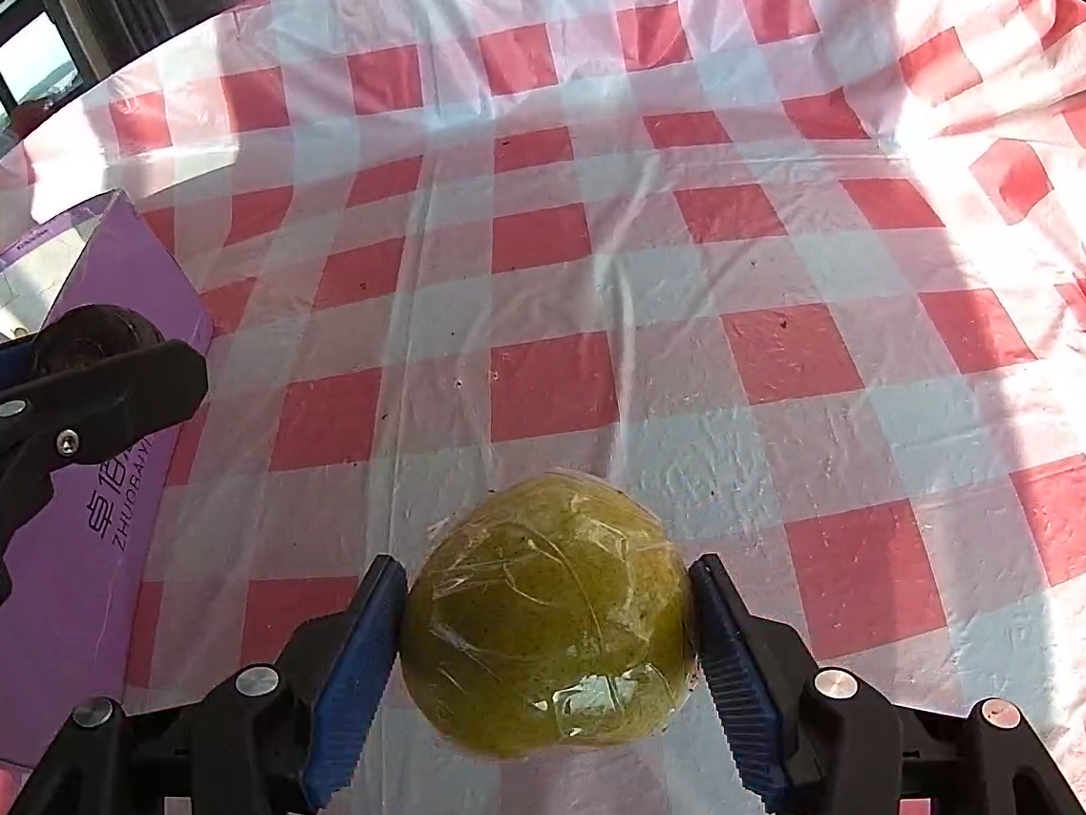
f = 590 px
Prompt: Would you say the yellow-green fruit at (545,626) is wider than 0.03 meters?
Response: yes

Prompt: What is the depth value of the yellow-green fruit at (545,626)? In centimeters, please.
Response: 9.3 centimeters

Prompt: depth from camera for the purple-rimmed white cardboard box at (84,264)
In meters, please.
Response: 0.212 meters

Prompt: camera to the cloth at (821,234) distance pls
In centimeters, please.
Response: 29.7 centimeters

